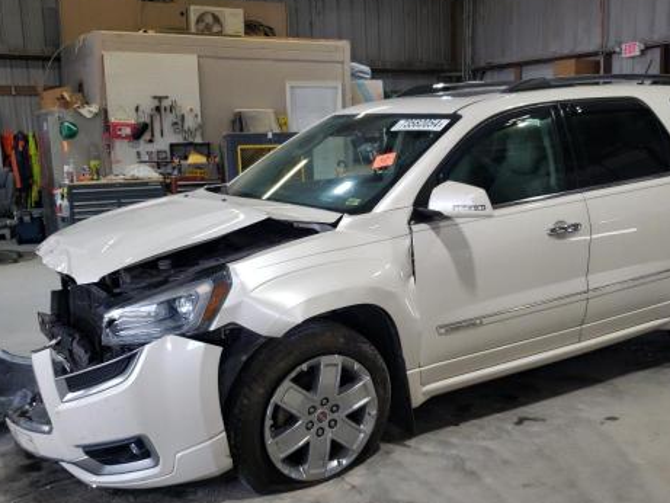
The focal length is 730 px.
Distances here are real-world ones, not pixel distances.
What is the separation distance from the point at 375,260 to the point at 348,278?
15 cm

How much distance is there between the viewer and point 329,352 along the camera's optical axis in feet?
8.77

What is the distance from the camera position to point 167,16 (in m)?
11.6

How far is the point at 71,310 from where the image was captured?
3.17m

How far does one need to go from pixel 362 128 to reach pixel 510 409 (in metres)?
1.52

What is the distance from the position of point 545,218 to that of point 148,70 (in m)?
7.08

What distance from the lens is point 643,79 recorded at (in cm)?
383

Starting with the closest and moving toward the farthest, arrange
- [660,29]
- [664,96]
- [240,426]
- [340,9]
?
[240,426] < [664,96] < [660,29] < [340,9]

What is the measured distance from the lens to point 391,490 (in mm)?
2713

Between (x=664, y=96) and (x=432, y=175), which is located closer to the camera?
(x=432, y=175)

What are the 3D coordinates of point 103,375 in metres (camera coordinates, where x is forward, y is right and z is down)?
(2.48, -0.78, 0.42)

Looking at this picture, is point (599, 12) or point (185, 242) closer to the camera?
point (185, 242)

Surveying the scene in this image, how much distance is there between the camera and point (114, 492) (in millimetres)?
2809

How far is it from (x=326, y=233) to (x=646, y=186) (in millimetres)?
1686

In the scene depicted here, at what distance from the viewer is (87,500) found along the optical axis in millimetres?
2756

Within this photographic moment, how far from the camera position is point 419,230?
9.37 feet

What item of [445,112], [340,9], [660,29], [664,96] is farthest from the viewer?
[340,9]

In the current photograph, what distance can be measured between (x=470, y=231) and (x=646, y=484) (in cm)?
117

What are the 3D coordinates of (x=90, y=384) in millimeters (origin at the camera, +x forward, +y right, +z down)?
(2493, -828, 453)

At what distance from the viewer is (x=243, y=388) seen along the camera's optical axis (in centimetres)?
255

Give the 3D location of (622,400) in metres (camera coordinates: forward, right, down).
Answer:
(3.52, 1.41, 0.73)

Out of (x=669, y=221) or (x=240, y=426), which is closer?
(x=240, y=426)

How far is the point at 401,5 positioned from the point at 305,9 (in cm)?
238
